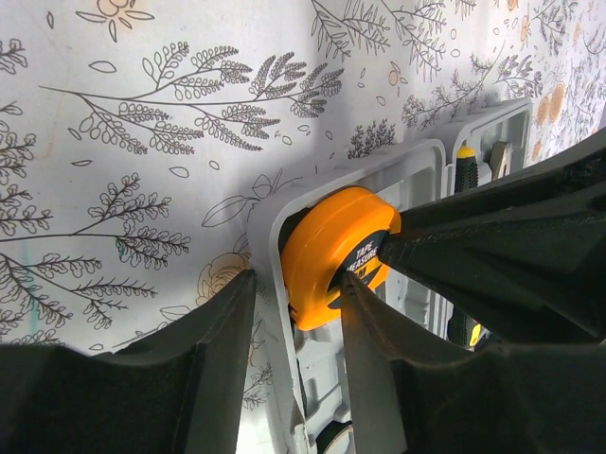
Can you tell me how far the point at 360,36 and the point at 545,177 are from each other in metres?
0.098

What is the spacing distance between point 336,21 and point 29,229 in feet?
0.442

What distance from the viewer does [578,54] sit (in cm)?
38.3

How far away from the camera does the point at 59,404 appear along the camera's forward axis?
1.35 inches

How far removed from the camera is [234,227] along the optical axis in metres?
0.145

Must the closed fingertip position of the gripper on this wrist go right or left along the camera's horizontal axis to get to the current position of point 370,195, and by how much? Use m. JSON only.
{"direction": "right", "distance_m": 0.030}

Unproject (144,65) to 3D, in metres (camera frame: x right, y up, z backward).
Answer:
(-0.047, 0.049, -0.107)

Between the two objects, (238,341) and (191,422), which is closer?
(191,422)

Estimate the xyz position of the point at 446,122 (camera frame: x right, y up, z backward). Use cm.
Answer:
(9.0, 7.0, -23.5)

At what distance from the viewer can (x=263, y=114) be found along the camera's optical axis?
14.0cm

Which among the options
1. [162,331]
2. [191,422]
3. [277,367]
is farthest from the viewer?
[277,367]

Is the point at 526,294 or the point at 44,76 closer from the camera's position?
the point at 44,76

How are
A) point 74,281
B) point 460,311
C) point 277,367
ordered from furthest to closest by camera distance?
point 460,311, point 277,367, point 74,281

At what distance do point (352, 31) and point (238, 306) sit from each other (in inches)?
5.04

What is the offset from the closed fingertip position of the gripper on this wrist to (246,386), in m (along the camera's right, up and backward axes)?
(-0.024, -0.054, -0.024)

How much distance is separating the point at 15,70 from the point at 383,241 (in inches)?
5.19

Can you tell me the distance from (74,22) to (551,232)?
0.502ft

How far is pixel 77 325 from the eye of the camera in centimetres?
11.4

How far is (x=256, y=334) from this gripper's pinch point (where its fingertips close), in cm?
3.8

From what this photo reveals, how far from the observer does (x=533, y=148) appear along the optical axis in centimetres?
36.7

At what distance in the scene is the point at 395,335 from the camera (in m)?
0.083

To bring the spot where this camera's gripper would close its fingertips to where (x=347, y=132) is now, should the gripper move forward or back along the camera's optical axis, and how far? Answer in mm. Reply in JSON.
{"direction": "forward", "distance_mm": 25}

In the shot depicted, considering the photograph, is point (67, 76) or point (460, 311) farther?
point (460, 311)

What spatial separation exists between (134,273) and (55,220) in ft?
0.096

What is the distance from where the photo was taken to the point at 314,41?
0.147 m

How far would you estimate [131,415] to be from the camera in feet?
0.158

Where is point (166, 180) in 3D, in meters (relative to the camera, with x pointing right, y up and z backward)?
(-0.046, 0.017, -0.121)
